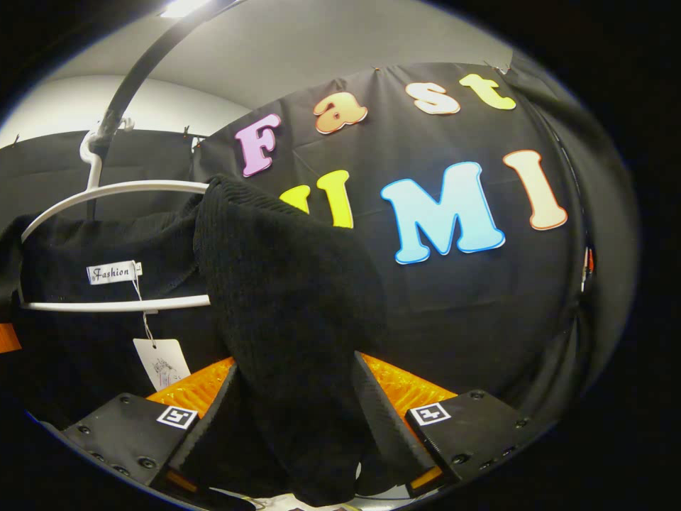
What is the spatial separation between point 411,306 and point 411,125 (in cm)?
72.5

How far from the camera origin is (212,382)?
8.7 centimetres

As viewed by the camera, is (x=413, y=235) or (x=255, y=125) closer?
(x=413, y=235)

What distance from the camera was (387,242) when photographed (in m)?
0.74

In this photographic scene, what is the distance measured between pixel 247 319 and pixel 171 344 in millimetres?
68

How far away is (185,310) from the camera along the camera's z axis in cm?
11.3

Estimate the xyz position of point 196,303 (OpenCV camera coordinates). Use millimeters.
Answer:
(-83, 32, 110)

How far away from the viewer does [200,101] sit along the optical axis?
1.77m

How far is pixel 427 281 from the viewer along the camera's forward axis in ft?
2.26

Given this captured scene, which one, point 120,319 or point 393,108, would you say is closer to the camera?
point 120,319

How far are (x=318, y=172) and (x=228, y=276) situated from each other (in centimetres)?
81.9

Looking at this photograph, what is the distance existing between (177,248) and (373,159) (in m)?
0.78

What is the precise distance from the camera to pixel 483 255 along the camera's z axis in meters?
0.61

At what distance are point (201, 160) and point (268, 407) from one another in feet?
4.38

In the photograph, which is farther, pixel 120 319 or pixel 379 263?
pixel 379 263

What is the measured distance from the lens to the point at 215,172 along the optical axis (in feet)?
3.19

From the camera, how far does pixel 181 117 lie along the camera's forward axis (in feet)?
5.55

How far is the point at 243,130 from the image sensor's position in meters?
0.93

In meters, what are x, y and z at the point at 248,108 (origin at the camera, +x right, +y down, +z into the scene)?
(-1.111, -2.300, 2.280)

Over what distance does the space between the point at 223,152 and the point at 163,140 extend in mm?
412

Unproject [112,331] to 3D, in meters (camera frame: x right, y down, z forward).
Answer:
(-0.170, 0.067, 0.096)
